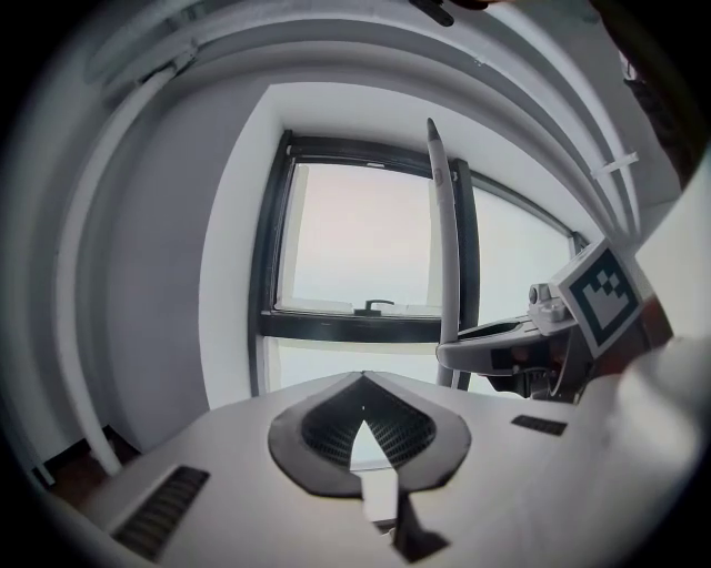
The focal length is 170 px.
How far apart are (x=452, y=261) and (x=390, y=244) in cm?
60.4

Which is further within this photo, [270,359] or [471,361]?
[270,359]

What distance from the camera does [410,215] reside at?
76.3cm

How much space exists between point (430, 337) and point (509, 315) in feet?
1.971

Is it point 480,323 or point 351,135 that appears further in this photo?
point 480,323

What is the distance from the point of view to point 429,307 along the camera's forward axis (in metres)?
0.762

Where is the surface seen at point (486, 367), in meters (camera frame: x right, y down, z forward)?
(0.115, 0.074, 0.121)

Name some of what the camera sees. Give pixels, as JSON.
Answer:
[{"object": "handle", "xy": [441, 222]}]

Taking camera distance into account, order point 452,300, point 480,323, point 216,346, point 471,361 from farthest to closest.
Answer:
point 480,323 → point 216,346 → point 452,300 → point 471,361

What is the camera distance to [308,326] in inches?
24.63

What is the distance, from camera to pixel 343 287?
0.720 meters

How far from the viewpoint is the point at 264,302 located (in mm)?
595

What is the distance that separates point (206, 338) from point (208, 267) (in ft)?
0.591

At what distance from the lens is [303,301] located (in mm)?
700

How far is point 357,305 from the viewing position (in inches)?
28.44

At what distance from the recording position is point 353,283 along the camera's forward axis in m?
0.725

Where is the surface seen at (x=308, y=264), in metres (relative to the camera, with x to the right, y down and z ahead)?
(-0.216, -0.093, 0.706)

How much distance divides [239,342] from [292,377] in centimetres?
29.6
